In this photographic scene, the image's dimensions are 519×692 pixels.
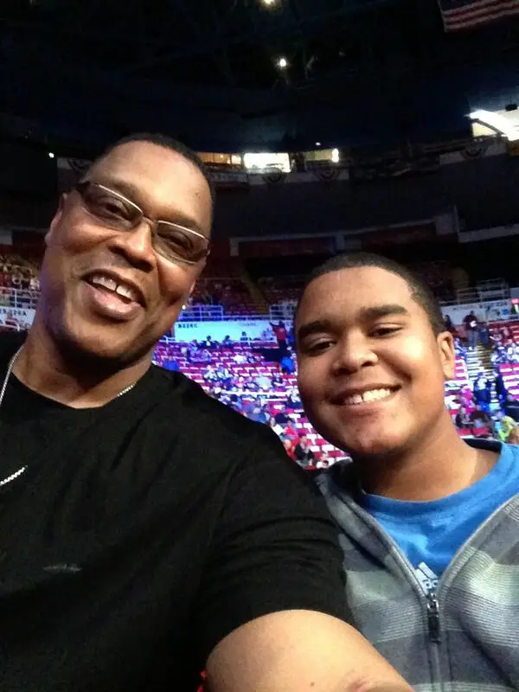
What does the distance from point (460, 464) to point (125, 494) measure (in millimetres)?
668

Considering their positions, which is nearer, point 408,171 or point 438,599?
point 438,599

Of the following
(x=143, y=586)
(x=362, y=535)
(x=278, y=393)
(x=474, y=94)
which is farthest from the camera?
(x=474, y=94)

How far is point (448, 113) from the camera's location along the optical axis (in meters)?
10.9

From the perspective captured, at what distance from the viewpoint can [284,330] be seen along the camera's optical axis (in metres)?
9.13

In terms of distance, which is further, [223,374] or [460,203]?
[460,203]

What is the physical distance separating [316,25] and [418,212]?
402 cm

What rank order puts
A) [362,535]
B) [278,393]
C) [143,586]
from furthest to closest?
[278,393], [362,535], [143,586]

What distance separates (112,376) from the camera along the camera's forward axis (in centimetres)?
104

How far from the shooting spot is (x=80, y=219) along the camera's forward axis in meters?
1.08

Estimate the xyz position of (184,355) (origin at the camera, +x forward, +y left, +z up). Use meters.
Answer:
(8.40, 1.14, -0.14)

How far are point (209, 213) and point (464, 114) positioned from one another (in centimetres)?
1130

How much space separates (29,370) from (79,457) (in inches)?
9.7

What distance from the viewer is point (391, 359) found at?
3.57 feet

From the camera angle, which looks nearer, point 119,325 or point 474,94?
point 119,325

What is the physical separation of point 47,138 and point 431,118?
7.35 metres

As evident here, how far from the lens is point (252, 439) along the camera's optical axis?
98cm

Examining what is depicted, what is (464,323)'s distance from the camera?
8.88 metres

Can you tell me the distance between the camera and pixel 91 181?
3.67 ft

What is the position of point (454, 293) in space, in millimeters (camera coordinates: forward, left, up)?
(10016, -3542, 950)

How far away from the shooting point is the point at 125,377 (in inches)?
41.6

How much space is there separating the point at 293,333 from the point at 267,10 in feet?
30.3

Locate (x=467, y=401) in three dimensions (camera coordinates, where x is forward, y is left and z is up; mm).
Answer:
(7766, -2929, -786)
